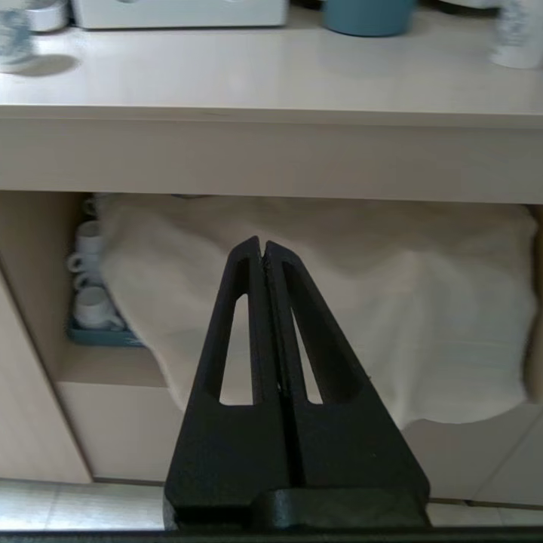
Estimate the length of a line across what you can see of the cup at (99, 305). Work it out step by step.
Actual span: about 7.5 cm
Edges: (99, 286), (99, 329)
Span in pixels = 329 - 286 = 43 px
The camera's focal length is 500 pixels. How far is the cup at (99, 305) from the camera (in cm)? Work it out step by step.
Distance from the camera = focal length * actual span / span in pixels = 500 * 7.5 / 43 = 87.2 cm
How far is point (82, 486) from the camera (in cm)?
110.2
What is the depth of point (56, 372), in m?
0.848
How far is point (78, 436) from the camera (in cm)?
96.5
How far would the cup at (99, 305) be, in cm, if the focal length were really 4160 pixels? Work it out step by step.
Distance from the camera = focal length * actual span / span in pixels = 4160 * 7.5 / 43 = 725.6 cm
